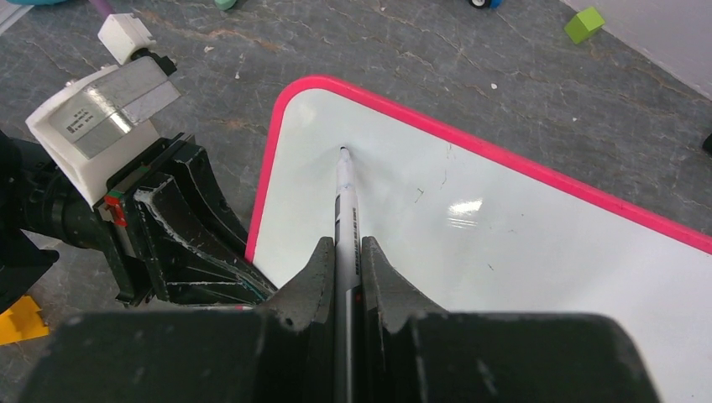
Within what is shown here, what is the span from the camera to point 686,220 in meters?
0.390

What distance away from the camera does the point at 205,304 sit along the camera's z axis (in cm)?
24.8

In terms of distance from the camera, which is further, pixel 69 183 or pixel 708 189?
pixel 708 189

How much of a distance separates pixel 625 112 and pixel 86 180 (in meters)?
0.509

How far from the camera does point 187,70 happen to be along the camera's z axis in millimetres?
399

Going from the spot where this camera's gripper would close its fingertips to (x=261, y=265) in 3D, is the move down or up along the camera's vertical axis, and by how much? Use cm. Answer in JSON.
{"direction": "down", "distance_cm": 2.5}

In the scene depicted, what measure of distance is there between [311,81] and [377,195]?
2.56 inches

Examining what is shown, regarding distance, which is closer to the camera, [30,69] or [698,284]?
[698,284]

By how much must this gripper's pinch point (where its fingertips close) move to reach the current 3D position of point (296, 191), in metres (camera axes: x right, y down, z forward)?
(-0.031, -0.024, 0.055)

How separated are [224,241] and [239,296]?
0.127 ft

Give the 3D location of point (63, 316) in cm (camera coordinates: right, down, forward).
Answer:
(-27.8, 10.9, 34.3)

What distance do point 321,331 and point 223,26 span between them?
431mm

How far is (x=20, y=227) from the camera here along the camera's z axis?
0.737ft

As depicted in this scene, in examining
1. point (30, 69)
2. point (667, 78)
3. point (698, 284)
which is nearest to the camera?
point (698, 284)

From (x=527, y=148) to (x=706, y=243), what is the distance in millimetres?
261

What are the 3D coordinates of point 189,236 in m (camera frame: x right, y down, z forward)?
(-0.096, 0.019, 0.211)

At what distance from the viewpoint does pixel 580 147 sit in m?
0.401

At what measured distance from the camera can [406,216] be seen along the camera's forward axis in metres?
0.190

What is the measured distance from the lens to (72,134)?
0.161 m

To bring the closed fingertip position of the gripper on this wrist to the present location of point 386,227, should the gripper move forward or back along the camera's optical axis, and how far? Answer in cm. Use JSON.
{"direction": "forward", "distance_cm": 4.8}

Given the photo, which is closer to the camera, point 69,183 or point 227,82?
point 69,183

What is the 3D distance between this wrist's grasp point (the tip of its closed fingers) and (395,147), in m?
0.054

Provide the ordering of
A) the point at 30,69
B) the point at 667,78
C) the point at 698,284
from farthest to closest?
the point at 667,78 → the point at 30,69 → the point at 698,284

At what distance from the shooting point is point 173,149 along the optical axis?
8.62 inches

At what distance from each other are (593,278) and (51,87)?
1.691ft

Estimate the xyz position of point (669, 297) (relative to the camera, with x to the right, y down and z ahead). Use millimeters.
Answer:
(144, 43, 165)

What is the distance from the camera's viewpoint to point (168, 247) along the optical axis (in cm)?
21.8
